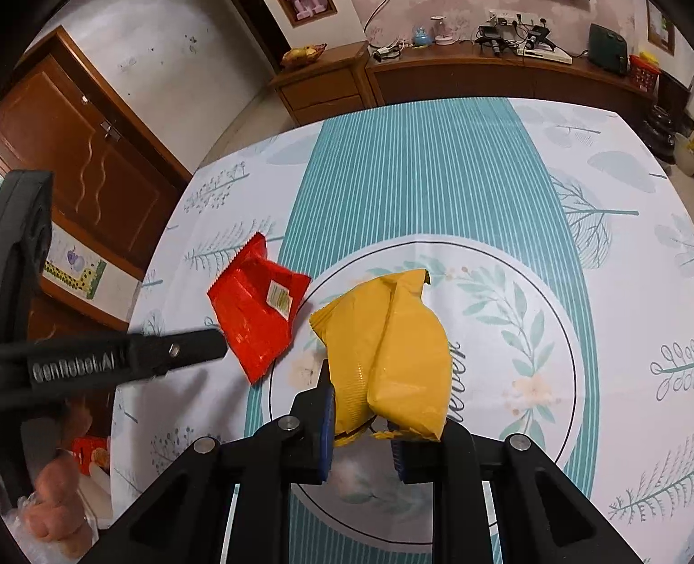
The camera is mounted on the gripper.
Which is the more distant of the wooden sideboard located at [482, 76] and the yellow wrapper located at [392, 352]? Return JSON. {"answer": "wooden sideboard"}
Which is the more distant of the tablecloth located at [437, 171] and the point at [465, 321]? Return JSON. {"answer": "tablecloth located at [437, 171]"}
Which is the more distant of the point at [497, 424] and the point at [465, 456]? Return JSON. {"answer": "point at [497, 424]"}
